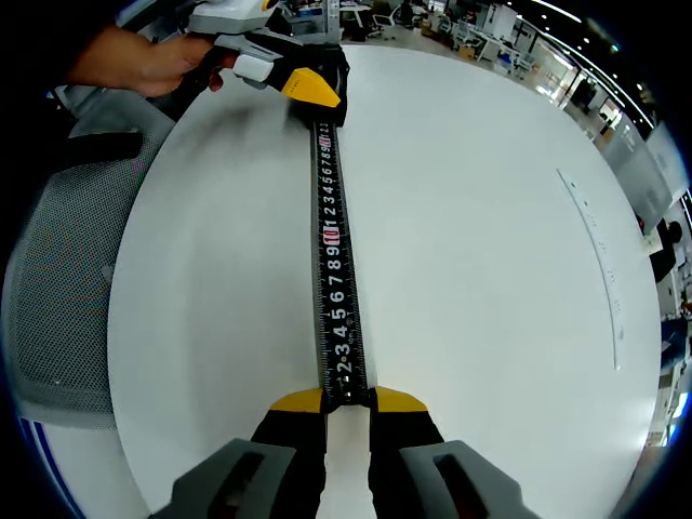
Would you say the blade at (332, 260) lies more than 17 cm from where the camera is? no
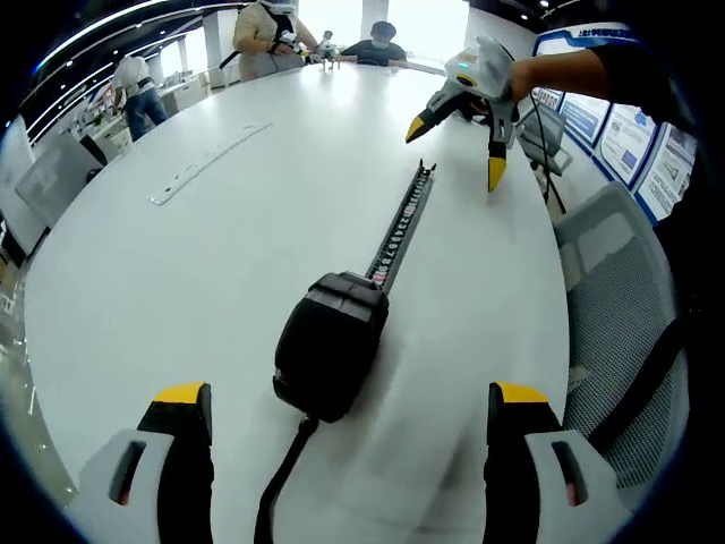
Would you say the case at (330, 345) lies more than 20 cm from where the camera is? no
